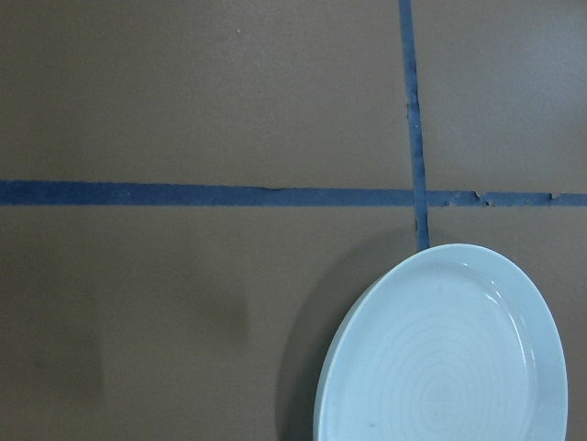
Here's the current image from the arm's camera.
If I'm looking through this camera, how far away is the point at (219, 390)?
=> 19.5 cm.
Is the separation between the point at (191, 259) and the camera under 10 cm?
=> Nope.
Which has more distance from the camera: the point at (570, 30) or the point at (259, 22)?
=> The point at (570, 30).
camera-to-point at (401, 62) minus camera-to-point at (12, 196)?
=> 9.4 cm.
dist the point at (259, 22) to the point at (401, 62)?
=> 9.2 cm.
